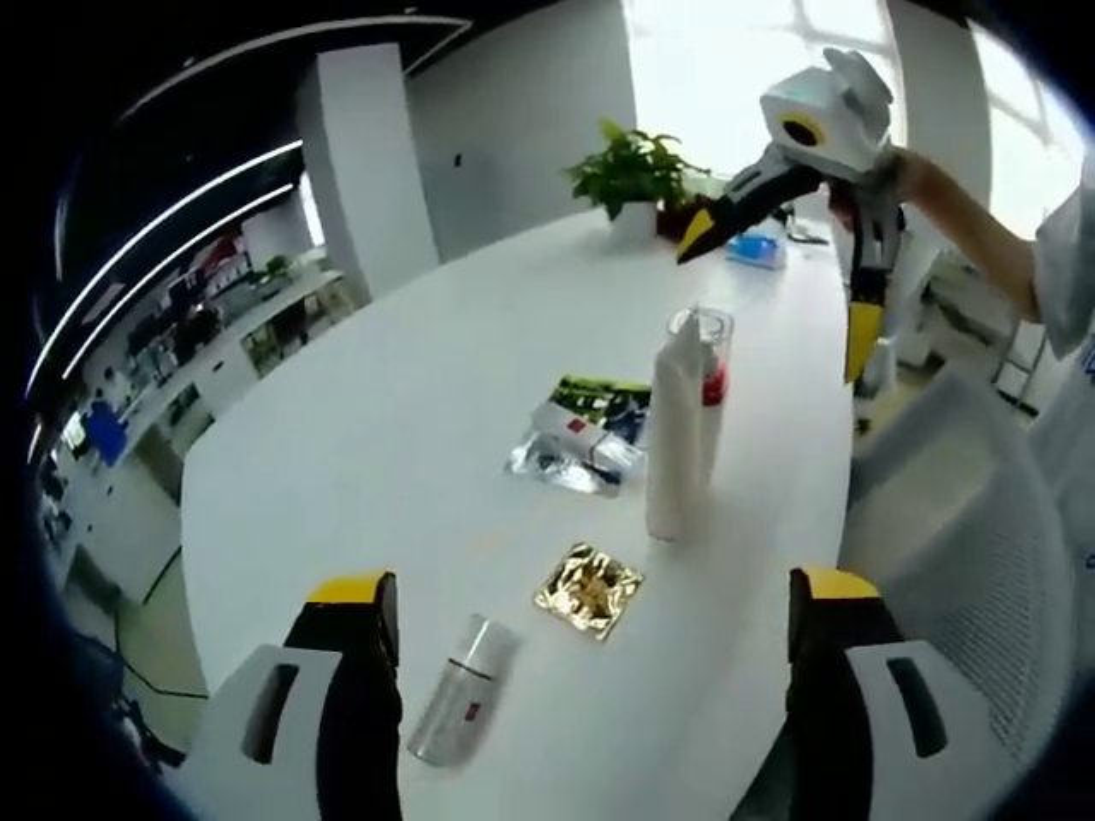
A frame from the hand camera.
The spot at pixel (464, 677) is 0.029m above the table.
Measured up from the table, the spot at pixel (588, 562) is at 0.000m.
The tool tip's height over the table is 0.143m.
